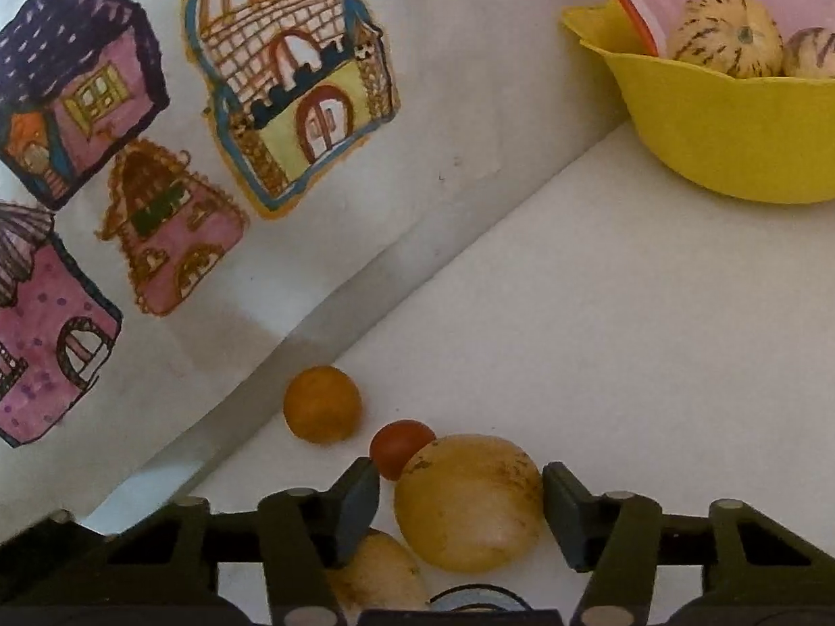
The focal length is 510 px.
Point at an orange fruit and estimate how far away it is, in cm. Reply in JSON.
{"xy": [324, 406], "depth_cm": 19.5}
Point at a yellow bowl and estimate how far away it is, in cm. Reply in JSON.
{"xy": [778, 141], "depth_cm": 17.9}
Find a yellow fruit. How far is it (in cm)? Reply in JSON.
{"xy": [725, 32], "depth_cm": 15.6}
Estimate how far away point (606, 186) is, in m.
0.281
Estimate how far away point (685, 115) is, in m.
0.200
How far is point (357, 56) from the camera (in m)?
0.175
